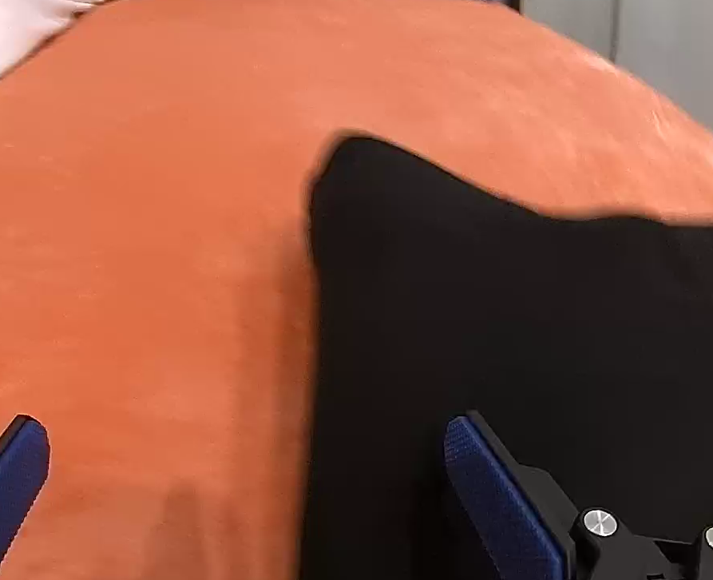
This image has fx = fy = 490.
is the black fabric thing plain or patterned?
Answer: plain, no pattern visible
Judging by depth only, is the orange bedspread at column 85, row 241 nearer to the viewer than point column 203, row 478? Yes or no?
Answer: No.
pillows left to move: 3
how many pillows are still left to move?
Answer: 3 pillows
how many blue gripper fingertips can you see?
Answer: two
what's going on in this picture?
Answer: a gripper with its jaws open is over a black piece of fabric, possibly a cushion, lying on a big orange surface.
